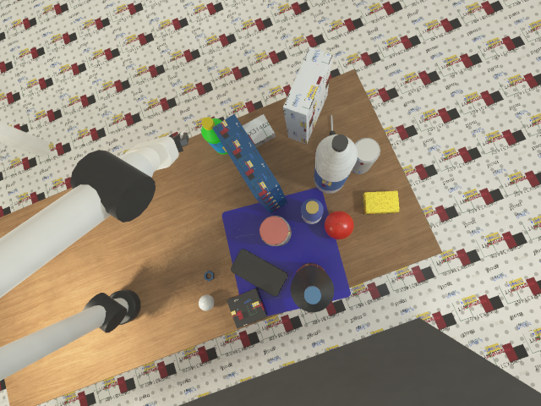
I want to know how far pixel (276, 270) is from the camera. I need it in inches. Just the number. 34.2
What depth does the camera see the bottle at (334, 162) at? I need it in inches. Just the number. 25.0
Depth estimate for pixel (279, 217), please. I need it in inches. Just the number. 30.9
Depth to the box at (250, 164), please. I need it in inches. Just the number. 25.8
Is pixel (173, 76) in excess of 100 inches from the lens? Nope
Can you tell if pixel (287, 235) is more than 60 inches away from the camera? Nope
Please tell me the depth of pixel (300, 132) as seen from the camera. I need it in inches. Just the number. 33.1
